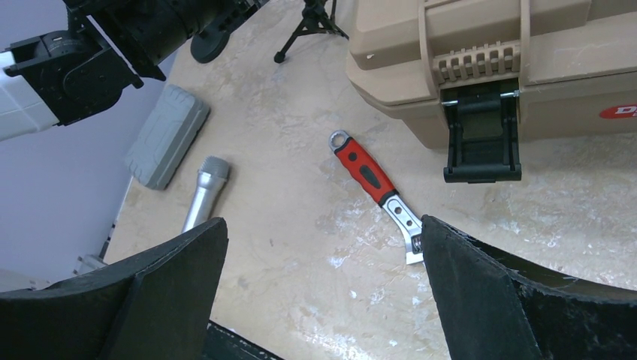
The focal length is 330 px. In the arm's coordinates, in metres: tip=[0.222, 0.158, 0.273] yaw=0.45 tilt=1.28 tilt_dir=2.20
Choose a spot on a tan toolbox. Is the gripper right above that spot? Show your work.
Tan toolbox: at (448, 55)
Going straight down, the gripper lands at: (441, 291)
Gap right in the picture ~ 0.066 m
Gap up in the picture ~ 0.127 m
Picture right, in the arm's axes = (cos(yaw), sin(yaw)) = (cos(0.45), sin(0.45)) = (0.900, 0.435)
Picture up, in the arm's axes = (-sin(yaw), cos(yaw)) = (-0.435, 0.900)
Move = gap right * picture right + gap up * picture up = 0.066 * (0.900, 0.435) + 0.127 * (-0.435, 0.900) = (0.004, 0.143) m
Target = tip + move = (0.222, 0.158) + (0.004, 0.143) = (0.226, 0.301) m
Length of the move = sqrt(0.004**2 + 0.143**2) = 0.143 m
Lined up (within 0.02 m)? 0.143 >= 0.02, so no
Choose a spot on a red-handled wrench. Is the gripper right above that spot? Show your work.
Red-handled wrench: at (368, 174)
Going straight down, the gripper lands at: (441, 291)
Gap right in the picture ~ -0.064 m
Gap up in the picture ~ 0.145 m
Picture right, in the arm's axes = (cos(yaw), sin(yaw)) = (cos(0.45), sin(0.45)) = (0.900, 0.435)
Picture up, in the arm's axes = (-sin(yaw), cos(yaw)) = (-0.435, 0.900)
Move = gap right * picture right + gap up * picture up = -0.064 * (0.900, 0.435) + 0.145 * (-0.435, 0.900) = (-0.121, 0.103) m
Target = tip + move = (0.222, 0.158) + (-0.121, 0.103) = (0.101, 0.261) m
Length of the move = sqrt((-0.121)**2 + 0.103**2) = 0.159 m
Lined up (within 0.02 m)? 0.159 >= 0.02, so no
